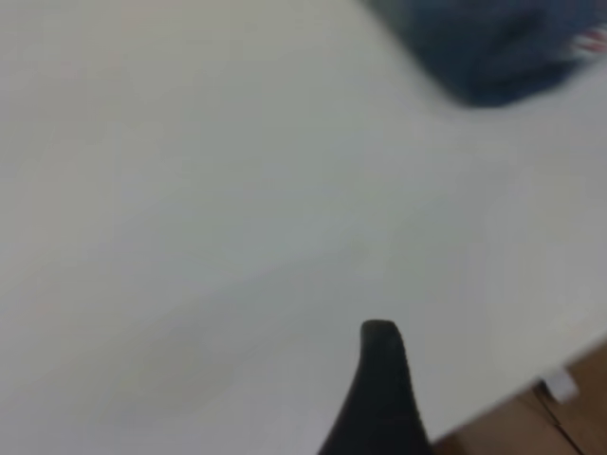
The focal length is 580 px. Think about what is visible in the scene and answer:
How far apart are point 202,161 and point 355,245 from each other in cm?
15.3

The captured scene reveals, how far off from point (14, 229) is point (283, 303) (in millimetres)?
220

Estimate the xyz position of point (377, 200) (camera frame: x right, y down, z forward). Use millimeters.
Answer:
(58, -28, 495)

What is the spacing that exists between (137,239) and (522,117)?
14.40 inches

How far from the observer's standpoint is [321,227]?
480 millimetres

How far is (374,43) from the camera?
58.7 cm

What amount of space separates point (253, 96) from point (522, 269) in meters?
0.284

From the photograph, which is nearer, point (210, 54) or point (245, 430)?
point (245, 430)

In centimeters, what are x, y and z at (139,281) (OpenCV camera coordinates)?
(-13.0, 3.7, 44.7)

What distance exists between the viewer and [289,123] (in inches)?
20.91

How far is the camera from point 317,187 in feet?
1.635

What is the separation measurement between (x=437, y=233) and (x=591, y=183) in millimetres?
153

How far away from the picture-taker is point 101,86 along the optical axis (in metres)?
0.539

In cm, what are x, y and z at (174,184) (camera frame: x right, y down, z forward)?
(-11.4, -4.1, 49.2)

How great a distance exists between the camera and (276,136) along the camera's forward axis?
20.59 inches

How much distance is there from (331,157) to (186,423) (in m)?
0.251

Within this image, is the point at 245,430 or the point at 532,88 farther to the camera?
the point at 532,88

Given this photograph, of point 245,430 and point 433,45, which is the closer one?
point 245,430

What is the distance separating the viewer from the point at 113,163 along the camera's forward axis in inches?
19.64

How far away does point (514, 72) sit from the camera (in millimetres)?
538

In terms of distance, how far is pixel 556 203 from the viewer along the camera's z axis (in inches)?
19.89
